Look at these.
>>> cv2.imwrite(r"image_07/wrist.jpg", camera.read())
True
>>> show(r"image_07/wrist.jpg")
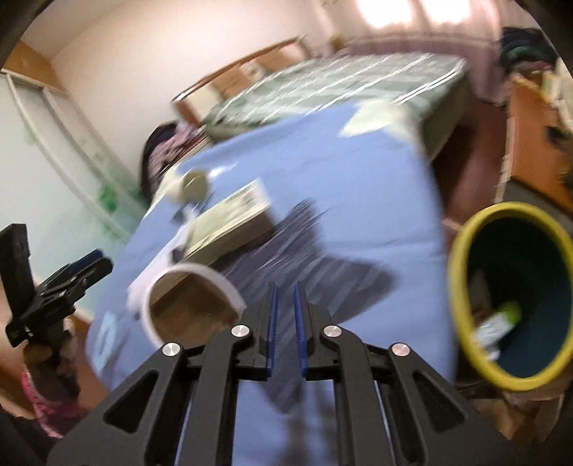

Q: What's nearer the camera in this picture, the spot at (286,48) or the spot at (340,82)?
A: The spot at (340,82).
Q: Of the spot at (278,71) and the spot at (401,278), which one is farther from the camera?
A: The spot at (278,71).
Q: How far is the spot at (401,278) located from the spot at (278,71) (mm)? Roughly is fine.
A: About 2718 millimeters.
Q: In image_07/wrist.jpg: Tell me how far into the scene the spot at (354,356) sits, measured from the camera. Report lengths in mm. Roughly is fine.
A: About 62 millimeters.
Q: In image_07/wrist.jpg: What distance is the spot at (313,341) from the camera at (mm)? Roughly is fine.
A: About 75 millimeters.
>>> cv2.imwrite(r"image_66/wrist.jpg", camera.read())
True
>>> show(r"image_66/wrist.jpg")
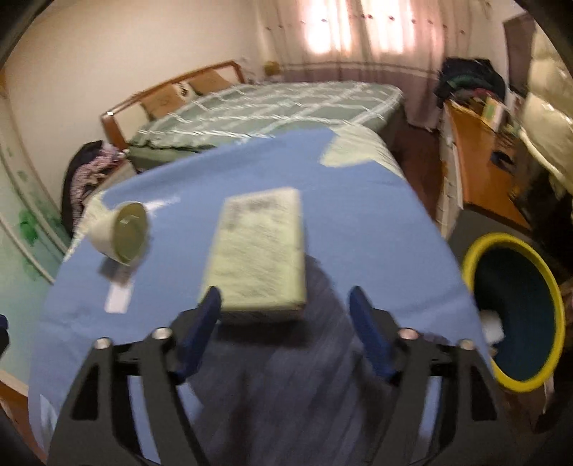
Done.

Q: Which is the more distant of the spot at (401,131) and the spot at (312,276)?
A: The spot at (401,131).
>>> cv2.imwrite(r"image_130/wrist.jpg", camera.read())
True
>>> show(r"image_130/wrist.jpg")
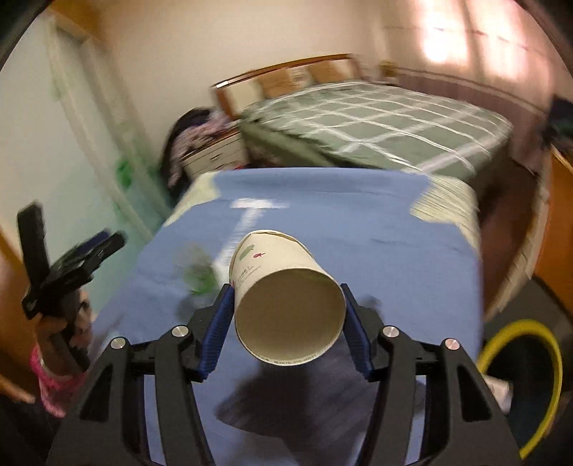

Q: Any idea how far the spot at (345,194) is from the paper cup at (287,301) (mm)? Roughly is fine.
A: About 314 millimeters.
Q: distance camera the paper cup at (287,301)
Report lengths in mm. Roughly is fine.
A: About 99 millimeters.
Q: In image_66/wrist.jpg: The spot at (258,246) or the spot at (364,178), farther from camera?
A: The spot at (364,178).
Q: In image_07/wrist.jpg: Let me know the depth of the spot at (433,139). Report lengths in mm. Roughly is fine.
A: About 842 millimeters.
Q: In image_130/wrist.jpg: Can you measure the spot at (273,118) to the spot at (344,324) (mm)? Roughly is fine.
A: About 1859 millimeters.
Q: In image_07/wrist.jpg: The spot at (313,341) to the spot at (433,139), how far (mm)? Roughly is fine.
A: About 1186 millimeters.
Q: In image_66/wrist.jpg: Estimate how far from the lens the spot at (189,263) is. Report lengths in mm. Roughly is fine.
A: About 217 millimeters.
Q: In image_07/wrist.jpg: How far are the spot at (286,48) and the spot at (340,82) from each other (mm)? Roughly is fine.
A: About 1769 millimeters.
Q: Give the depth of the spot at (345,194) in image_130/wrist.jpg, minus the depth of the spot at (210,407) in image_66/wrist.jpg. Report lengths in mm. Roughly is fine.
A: 259 millimeters.
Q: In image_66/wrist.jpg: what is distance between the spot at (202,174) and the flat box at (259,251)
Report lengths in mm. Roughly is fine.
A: About 232 millimeters.
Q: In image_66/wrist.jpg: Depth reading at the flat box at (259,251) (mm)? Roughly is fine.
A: About 168 millimeters.
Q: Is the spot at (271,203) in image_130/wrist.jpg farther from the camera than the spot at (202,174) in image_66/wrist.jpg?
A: Yes.
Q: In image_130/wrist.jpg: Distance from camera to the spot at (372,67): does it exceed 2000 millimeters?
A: Yes.
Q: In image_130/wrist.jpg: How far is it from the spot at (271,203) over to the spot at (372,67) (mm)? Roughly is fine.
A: About 3454 millimeters.
